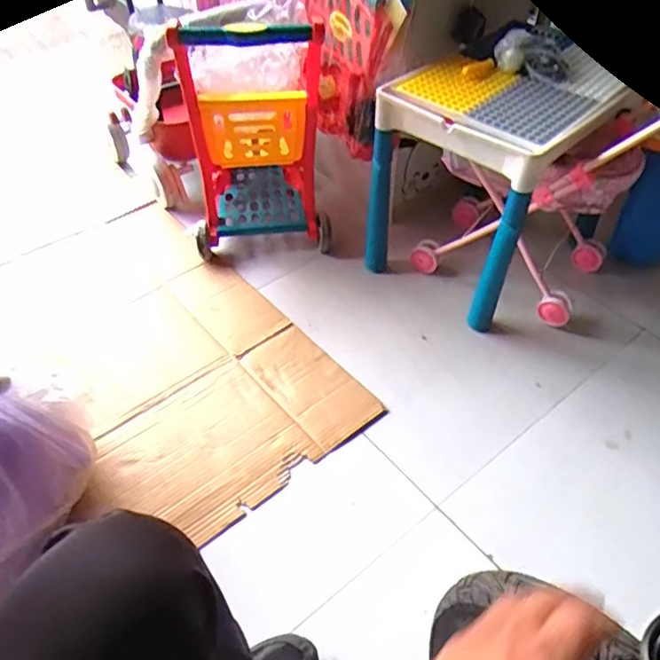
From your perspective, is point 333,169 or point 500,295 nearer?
point 500,295

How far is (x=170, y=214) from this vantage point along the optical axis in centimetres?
150.2

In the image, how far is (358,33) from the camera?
1075 mm

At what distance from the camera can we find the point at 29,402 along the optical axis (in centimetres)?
73.8

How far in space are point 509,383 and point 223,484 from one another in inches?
21.43

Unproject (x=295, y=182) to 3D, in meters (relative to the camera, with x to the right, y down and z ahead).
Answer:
(-0.080, -0.345, 1.345)

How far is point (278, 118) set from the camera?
4.014 ft

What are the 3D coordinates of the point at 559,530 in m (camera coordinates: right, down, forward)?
(0.348, 0.304, 0.874)

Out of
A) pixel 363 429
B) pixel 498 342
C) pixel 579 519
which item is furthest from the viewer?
pixel 498 342

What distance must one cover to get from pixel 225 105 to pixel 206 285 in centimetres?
38.3

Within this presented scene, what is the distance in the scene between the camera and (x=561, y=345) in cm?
111.8

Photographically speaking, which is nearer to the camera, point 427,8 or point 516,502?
point 516,502

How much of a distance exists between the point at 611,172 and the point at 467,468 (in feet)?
1.815

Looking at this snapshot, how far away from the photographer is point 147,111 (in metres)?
1.299

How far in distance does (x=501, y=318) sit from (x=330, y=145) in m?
0.654

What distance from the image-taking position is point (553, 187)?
1002mm

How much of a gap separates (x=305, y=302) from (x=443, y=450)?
0.450 metres

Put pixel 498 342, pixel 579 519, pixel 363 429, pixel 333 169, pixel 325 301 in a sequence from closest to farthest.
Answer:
pixel 579 519 → pixel 363 429 → pixel 498 342 → pixel 325 301 → pixel 333 169

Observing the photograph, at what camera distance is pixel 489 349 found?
1123 mm

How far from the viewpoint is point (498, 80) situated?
101.3 cm

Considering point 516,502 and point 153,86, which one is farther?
point 153,86

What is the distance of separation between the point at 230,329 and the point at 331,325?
21.0 centimetres

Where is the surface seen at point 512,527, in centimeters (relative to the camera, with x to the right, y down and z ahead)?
(27.9, 30.2, 88.0)
